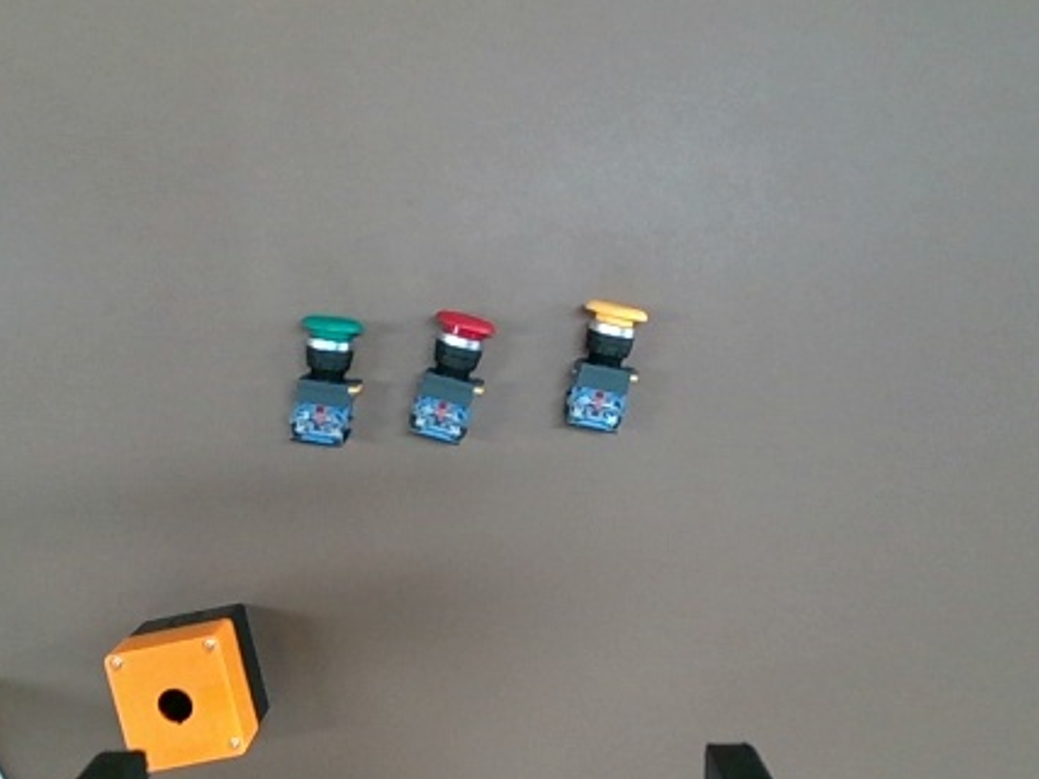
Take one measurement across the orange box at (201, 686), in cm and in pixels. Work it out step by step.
Real size ≈ 8.7 cm
Edge pixels: (116, 706), (258, 674)
Size in pixels = √((258 - 116)² + (706 - 674)²) = 146 px
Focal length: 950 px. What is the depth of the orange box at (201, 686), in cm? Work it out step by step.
Depth = focal length · real size / size in pixels = 950 · 8.7 / 146 = 56.6 cm
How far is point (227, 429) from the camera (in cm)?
61.5
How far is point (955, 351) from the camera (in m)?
0.605
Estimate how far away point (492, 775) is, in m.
0.646
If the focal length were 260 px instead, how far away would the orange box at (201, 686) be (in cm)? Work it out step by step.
Depth = focal length · real size / size in pixels = 260 · 8.7 / 146 = 15.5 cm
